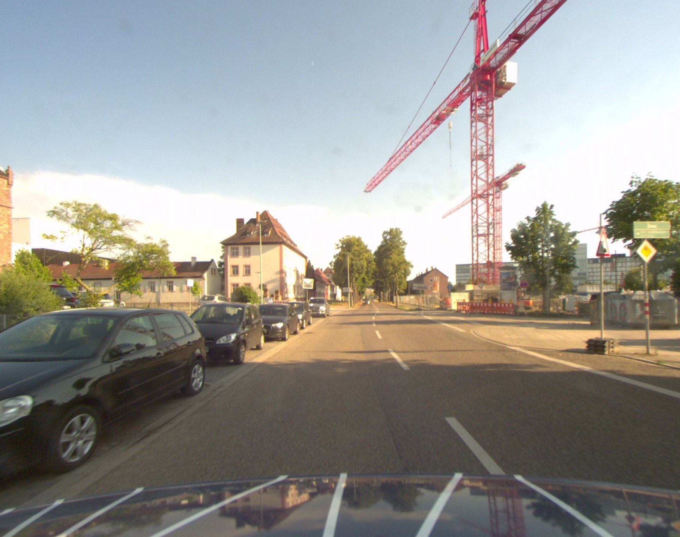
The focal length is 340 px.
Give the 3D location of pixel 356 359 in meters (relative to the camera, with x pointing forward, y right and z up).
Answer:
(9.04, 0.47, -2.50)

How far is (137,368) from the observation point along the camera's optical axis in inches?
159

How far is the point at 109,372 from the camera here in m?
3.51

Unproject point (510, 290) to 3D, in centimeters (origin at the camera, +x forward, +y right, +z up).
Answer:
(2958, 1500, -200)

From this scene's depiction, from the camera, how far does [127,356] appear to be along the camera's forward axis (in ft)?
14.5

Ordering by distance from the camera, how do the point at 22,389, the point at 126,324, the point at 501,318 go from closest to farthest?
the point at 22,389 → the point at 126,324 → the point at 501,318

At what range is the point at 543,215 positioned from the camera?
94.4ft

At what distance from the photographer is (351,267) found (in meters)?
58.0

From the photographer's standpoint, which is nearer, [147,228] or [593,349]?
[593,349]

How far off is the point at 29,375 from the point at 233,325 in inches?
248

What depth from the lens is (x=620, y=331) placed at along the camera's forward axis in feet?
44.5

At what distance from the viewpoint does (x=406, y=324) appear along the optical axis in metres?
18.9

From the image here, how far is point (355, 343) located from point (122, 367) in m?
9.16

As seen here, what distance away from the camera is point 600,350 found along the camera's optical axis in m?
8.13

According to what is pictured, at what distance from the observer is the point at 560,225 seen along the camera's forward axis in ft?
90.4

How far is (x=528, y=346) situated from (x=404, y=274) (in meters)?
64.0

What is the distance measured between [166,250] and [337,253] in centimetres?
4682

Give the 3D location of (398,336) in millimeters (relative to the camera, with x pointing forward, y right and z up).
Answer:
(13714, 2413, -2827)

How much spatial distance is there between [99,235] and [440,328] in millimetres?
14463

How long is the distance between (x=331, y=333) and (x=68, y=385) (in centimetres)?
1367

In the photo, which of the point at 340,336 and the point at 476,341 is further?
the point at 340,336

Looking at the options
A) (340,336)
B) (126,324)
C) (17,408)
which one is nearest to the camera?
(17,408)

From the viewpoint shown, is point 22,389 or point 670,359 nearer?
point 22,389
